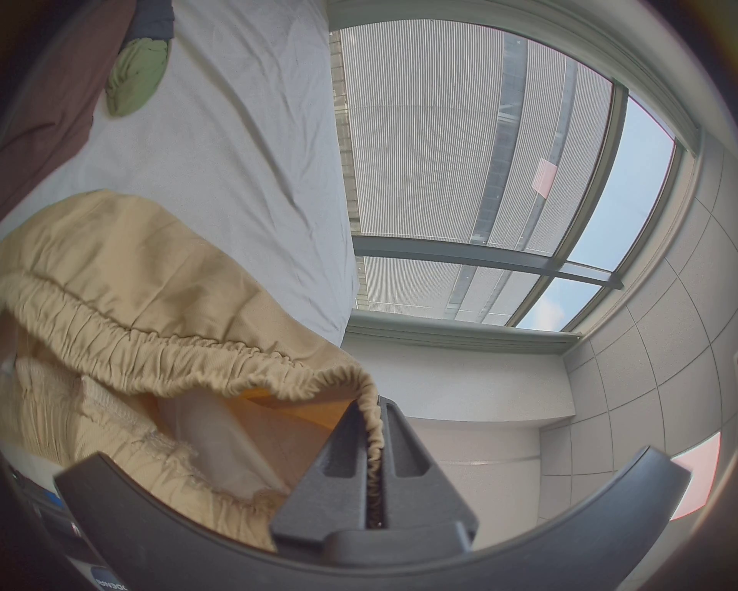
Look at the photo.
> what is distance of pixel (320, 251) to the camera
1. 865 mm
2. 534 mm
1
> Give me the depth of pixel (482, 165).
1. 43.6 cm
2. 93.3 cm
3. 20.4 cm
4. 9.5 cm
2
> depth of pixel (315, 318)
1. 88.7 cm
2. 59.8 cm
1
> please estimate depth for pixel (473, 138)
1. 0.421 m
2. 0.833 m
2
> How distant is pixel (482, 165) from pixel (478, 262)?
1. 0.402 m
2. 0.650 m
2
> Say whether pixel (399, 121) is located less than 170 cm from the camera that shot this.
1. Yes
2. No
1
